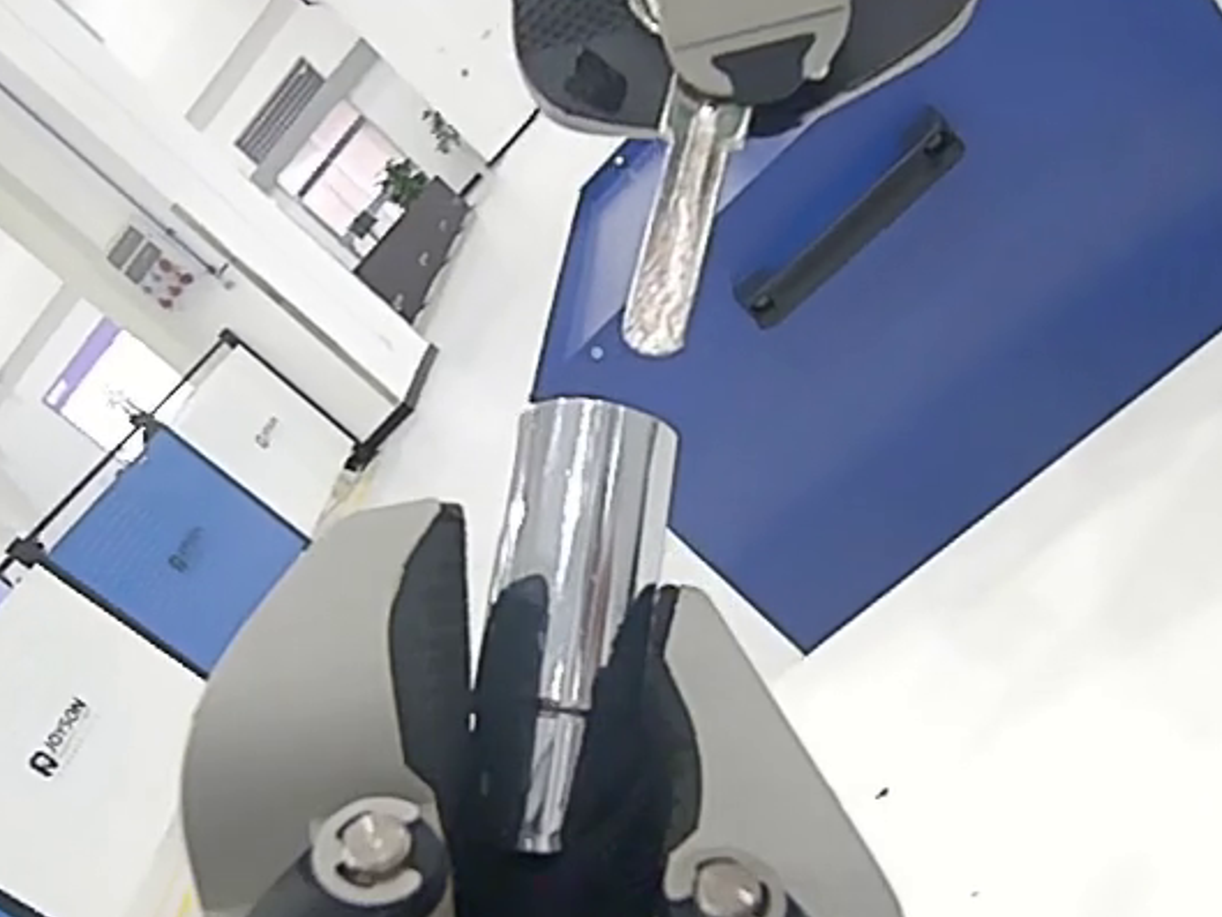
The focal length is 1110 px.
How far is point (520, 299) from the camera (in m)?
6.23
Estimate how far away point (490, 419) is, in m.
4.99
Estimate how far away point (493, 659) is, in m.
0.12
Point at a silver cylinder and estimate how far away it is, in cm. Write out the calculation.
Position in the image: (590, 467)
Edges: (532, 853), (605, 402)
Span in pixels = sqrt((605 - 532)**2 + (853 - 402)**2) = 457 px
Real span ~ 5.1 cm
Distance from the camera = focal length * real span / span in pixels = 1110 * 5.1 / 457 = 12.4 cm
